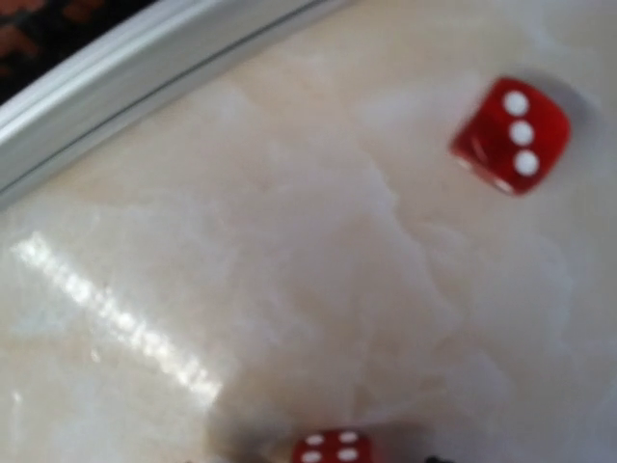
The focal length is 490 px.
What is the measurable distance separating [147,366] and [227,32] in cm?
7.0

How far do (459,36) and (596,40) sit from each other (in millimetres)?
28

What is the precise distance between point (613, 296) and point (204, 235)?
8.5 centimetres

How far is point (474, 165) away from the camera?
0.080m

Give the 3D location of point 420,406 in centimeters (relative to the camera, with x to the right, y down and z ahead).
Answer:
(2.4, 3.6, 9.7)

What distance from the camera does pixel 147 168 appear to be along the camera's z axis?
98 millimetres

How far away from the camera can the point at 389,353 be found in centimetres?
9.6

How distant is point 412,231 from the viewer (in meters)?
0.094

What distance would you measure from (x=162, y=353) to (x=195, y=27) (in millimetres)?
67

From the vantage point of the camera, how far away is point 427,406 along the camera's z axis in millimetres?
96

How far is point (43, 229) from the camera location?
0.102 meters

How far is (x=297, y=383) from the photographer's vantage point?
99 mm

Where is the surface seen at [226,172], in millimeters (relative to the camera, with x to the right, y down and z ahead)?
(-15, -12, 97)

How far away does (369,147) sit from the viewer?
9.3cm

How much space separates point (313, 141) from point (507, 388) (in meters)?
0.064

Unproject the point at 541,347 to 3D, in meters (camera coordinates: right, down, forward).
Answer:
(0.048, 0.024, 0.093)

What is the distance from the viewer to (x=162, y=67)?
2.98 inches

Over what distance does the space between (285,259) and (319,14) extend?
0.049 meters

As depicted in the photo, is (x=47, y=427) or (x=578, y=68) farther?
(x=47, y=427)
